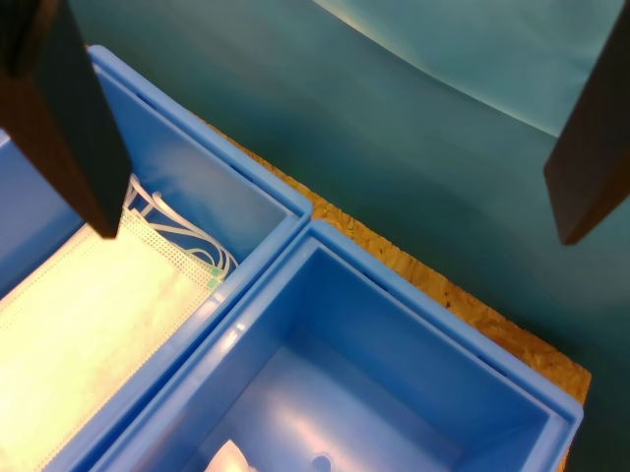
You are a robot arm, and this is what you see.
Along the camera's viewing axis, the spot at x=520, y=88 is 36 cm out.
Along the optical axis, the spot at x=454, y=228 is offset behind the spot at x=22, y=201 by 14 cm.
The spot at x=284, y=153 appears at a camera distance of 53 cm.
